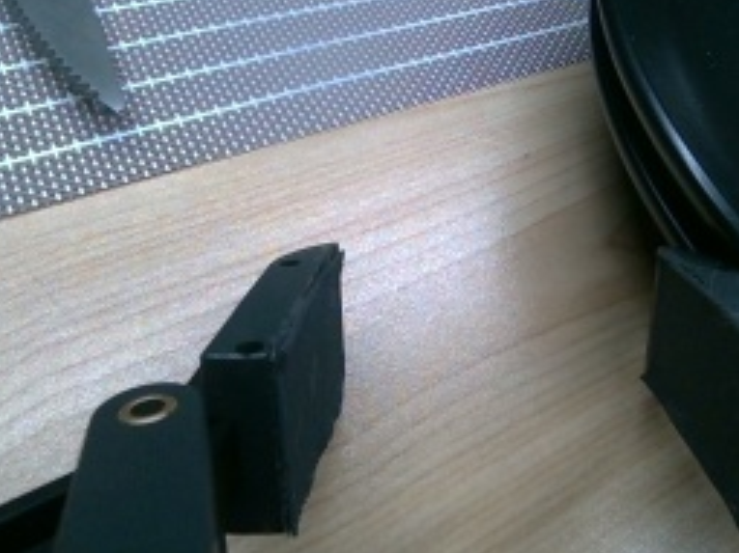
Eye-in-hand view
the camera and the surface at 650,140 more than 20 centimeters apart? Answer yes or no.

No

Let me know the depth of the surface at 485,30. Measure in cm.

16.0 centimeters

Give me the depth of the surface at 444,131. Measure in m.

0.141 meters

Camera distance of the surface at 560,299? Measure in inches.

4.8 inches

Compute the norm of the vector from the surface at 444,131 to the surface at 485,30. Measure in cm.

3.9 centimeters

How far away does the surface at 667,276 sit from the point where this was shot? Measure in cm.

8.3 centimeters

